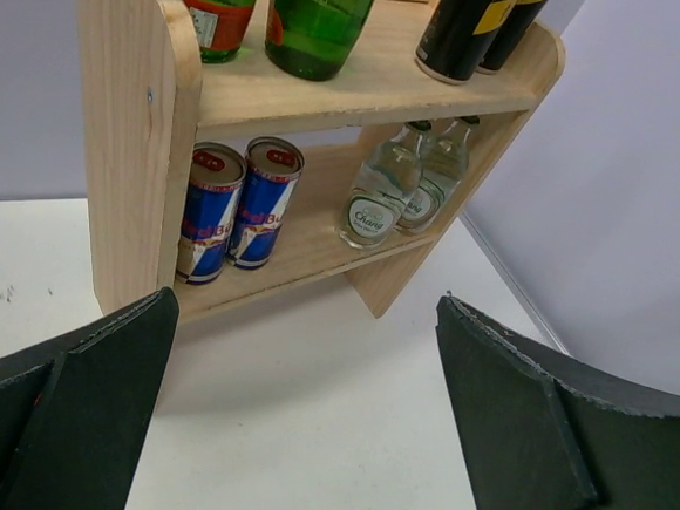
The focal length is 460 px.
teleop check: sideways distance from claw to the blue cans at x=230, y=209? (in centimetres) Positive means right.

-7.2

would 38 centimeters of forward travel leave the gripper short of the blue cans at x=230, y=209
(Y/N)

N

